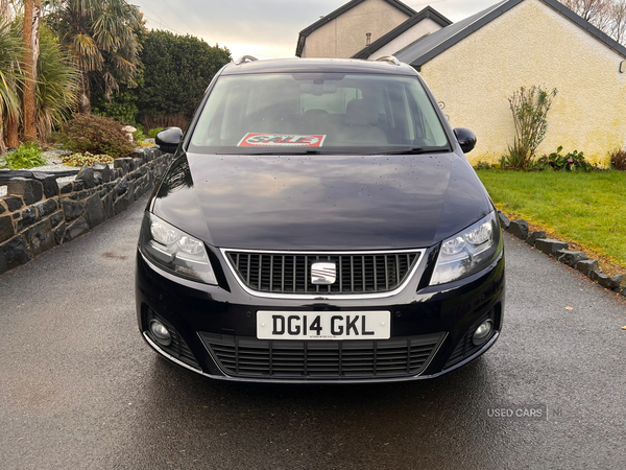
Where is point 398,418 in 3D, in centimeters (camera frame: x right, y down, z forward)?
(42, 89, 269)

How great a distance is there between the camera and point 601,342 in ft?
11.9

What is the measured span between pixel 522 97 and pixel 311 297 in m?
14.4

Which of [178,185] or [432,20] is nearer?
[178,185]

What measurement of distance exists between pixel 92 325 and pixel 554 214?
21.8 ft

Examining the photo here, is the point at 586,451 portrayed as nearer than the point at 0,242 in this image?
Yes

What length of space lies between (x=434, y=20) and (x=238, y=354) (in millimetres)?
26221

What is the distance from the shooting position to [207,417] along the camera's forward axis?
2691mm

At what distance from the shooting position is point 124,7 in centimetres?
2214

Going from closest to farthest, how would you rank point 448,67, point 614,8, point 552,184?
point 552,184, point 448,67, point 614,8

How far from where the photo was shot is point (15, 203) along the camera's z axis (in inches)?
207

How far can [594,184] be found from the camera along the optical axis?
11.7m

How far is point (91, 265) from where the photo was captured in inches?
215

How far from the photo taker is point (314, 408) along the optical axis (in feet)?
9.10

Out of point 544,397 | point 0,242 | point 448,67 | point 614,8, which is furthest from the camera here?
point 614,8

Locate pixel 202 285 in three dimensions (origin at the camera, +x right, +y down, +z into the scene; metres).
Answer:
(-0.49, 0.23, 2.47)

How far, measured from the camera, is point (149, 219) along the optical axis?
284 cm

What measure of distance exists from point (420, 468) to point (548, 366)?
4.41ft

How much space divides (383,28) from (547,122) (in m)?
19.9

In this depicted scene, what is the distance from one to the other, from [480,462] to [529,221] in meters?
5.94

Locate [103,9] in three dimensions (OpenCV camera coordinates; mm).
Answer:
(-8299, -8920, 21891)

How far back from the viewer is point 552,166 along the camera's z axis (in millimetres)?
15102
